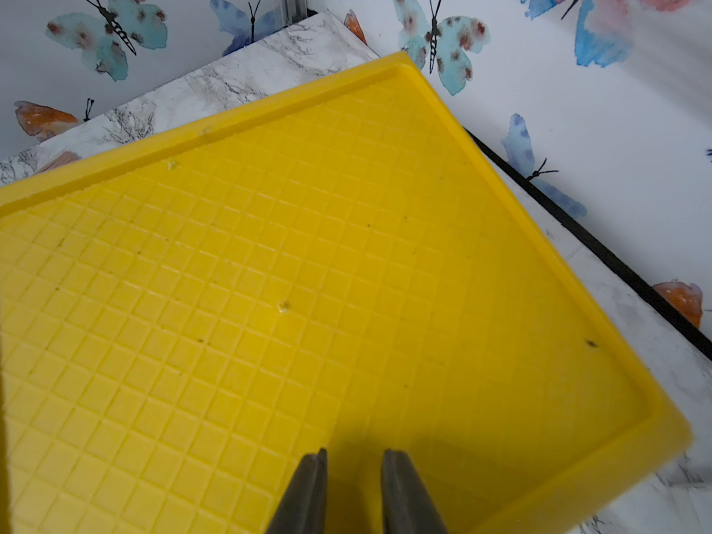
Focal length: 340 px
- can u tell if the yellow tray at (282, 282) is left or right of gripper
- left
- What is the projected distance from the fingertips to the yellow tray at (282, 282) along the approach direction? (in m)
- 0.051 meters
